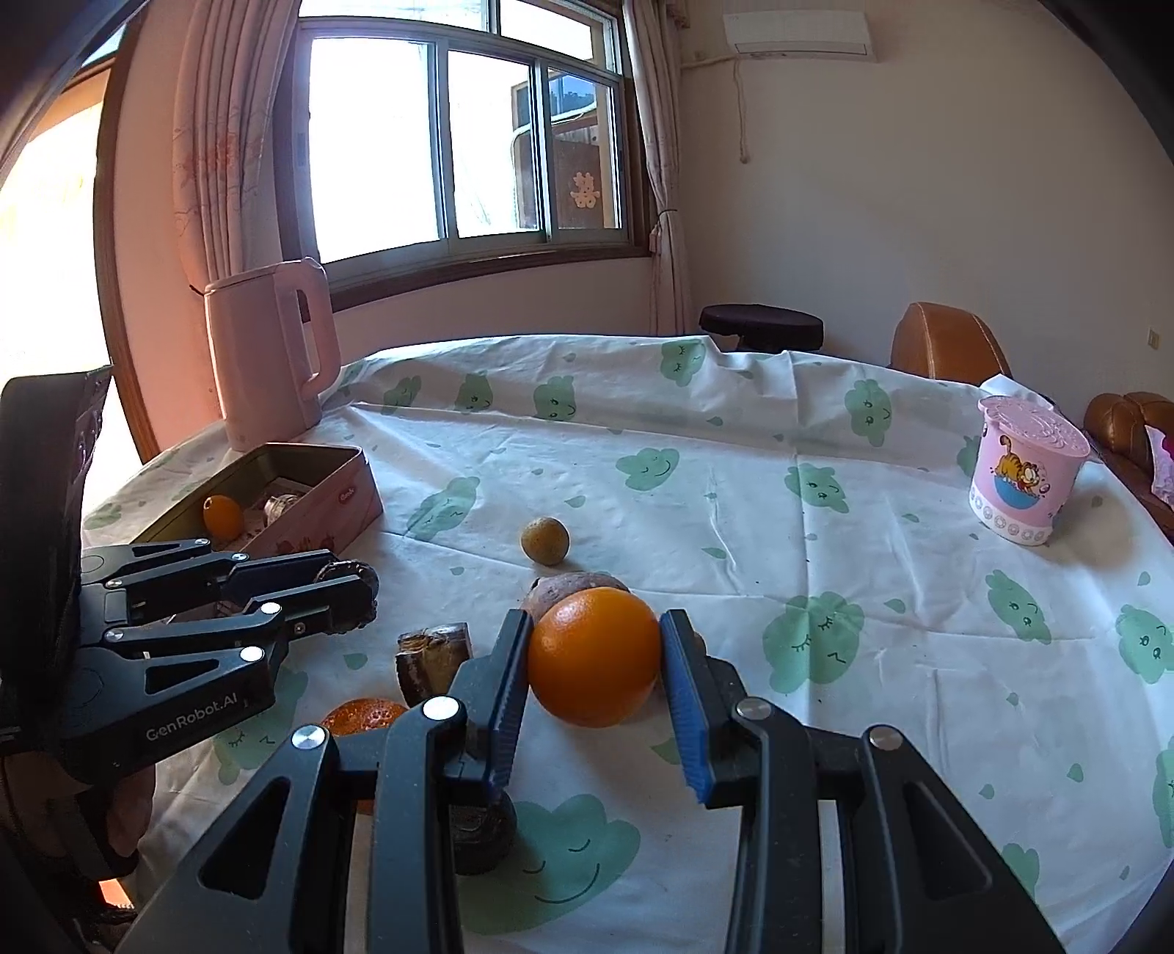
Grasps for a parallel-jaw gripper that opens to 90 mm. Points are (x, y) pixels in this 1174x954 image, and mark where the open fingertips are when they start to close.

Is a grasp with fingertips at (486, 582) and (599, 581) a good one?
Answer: No

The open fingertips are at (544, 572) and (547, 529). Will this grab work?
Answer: Yes

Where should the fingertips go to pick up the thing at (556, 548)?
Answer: [[495, 550], [598, 545]]

